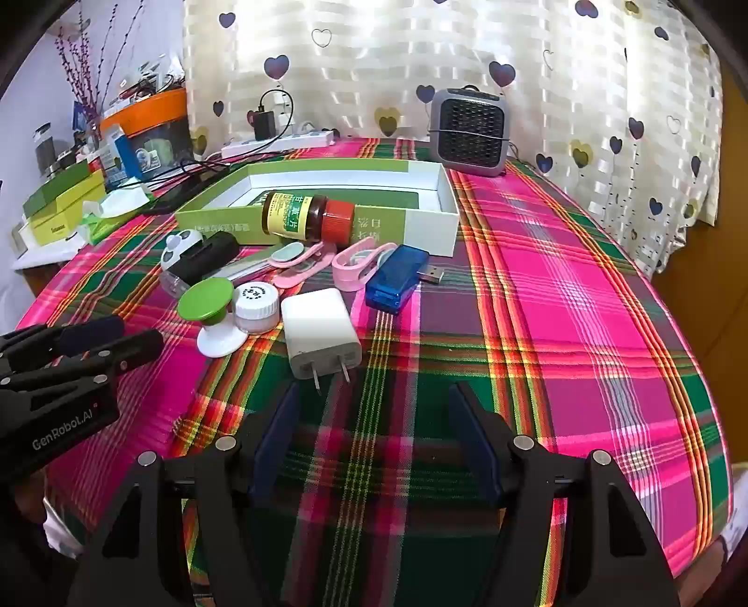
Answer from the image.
**If the black phone were nudged toward the picture's centre line, which way would it travel, right or left?**
right

**Suppose you skip the white charger except when it is nearer the camera than the black phone. Do you skip the white charger?**
no

**Is `depth(the white round lid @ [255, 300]) - depth(the black phone)` positive or negative?**
negative

